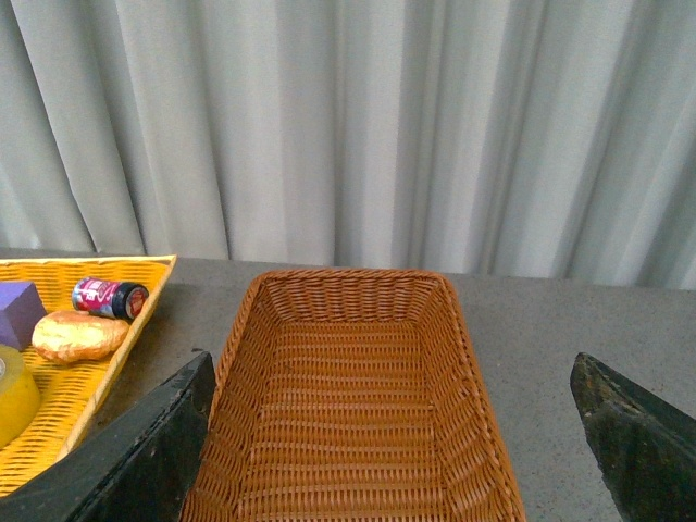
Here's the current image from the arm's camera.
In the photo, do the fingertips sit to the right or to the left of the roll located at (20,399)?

right

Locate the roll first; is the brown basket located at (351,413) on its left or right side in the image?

right

